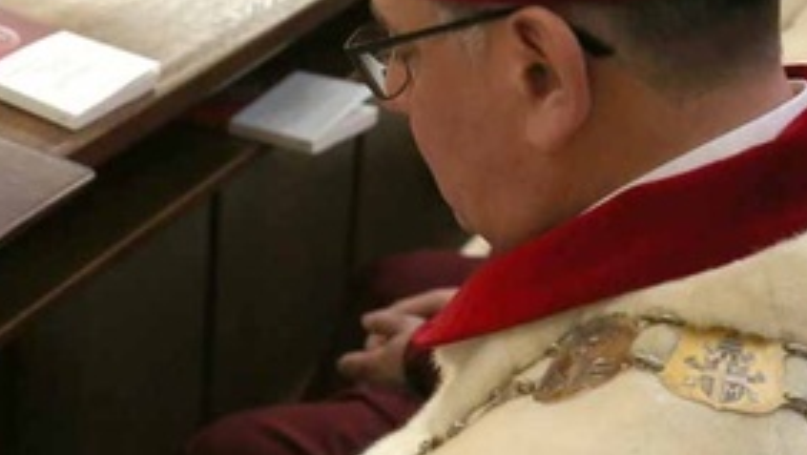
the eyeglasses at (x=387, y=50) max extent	0.14 m
